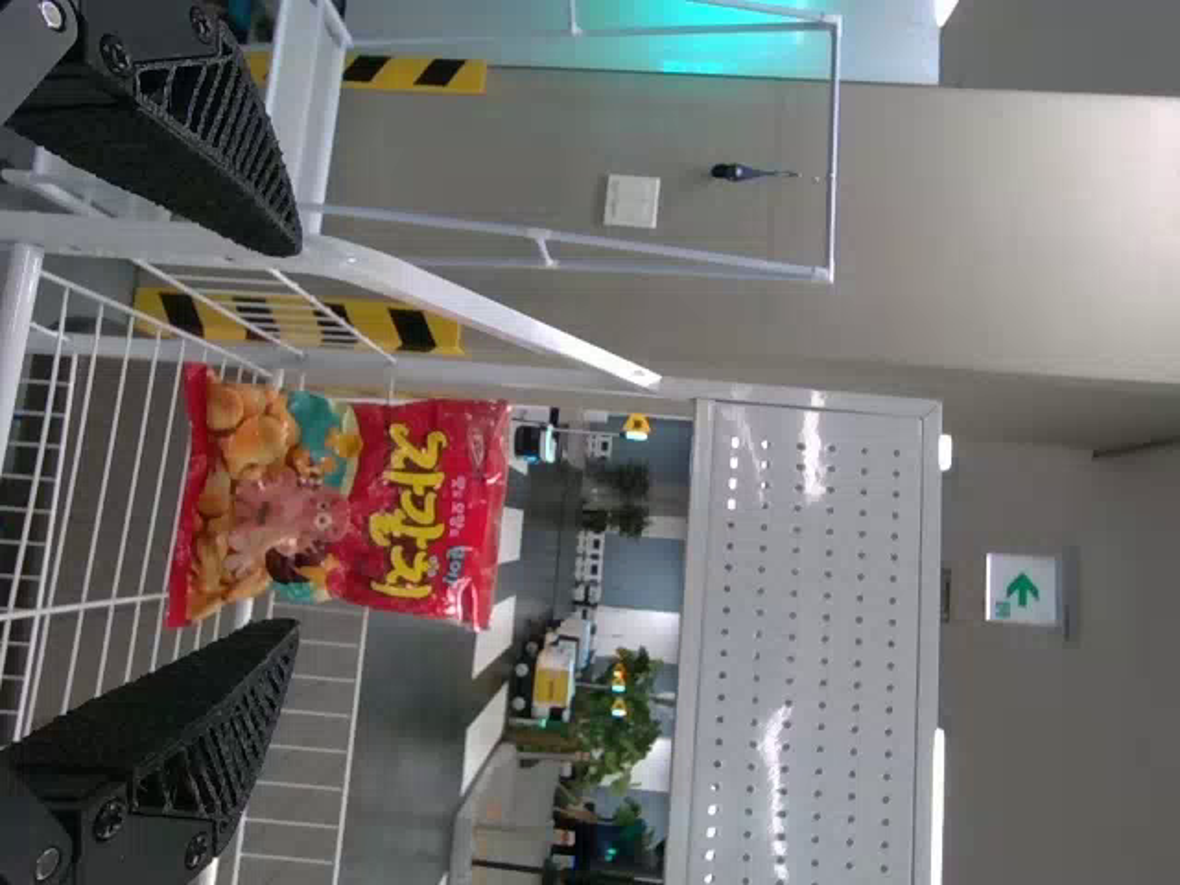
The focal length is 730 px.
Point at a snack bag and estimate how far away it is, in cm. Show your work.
Position in the image: (321, 498)
Opposite edges: (185, 495), (501, 519)
Apparent size = sqrt((501 - 185)^2 + (519 - 495)^2) = 317 px
Physical size ≈ 21.8 cm
Depth = focal length * physical size / apparent size = 730 * 21.8 / 317 = 50.2 cm
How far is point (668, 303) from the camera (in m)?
1.63
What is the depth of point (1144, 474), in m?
2.08
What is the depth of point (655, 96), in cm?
170.1
